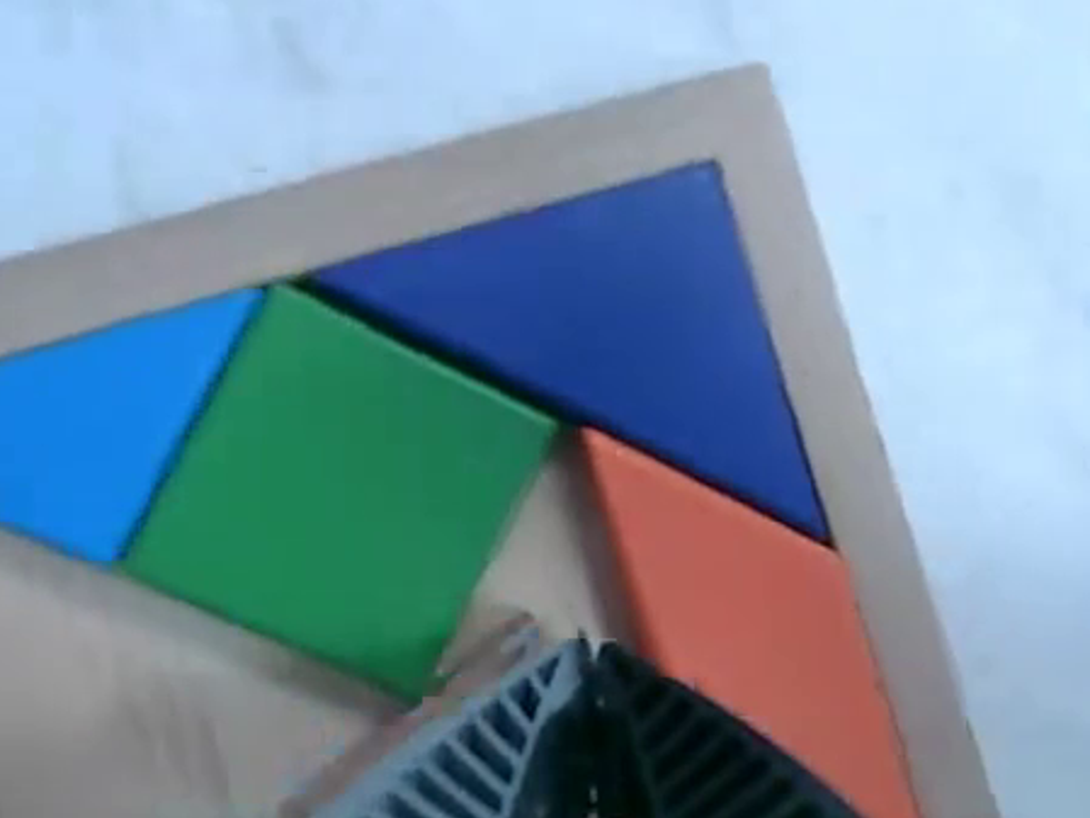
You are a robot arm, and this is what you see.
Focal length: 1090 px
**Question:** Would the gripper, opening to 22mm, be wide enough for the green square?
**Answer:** no

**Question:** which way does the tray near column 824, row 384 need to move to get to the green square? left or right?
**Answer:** left

